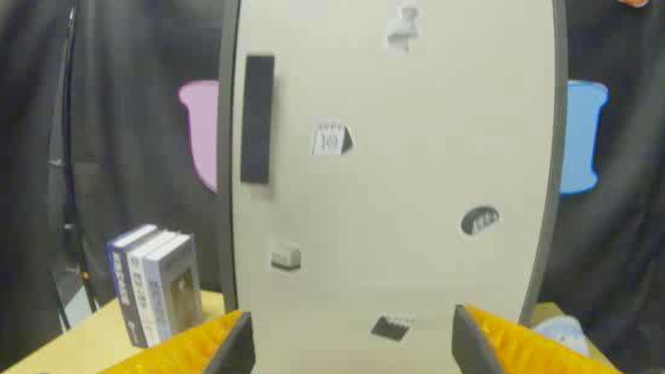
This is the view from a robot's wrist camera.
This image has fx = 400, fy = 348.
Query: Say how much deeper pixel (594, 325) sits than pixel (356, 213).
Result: 58.1 centimetres farther.
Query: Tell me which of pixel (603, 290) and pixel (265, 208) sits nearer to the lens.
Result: I'd say pixel (265, 208).
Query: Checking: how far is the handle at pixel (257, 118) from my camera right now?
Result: Estimated at 38.9 centimetres.
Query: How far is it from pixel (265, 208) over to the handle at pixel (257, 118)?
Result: 11.9 centimetres
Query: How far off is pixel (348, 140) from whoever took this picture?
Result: The camera is 41.6 centimetres from pixel (348, 140).
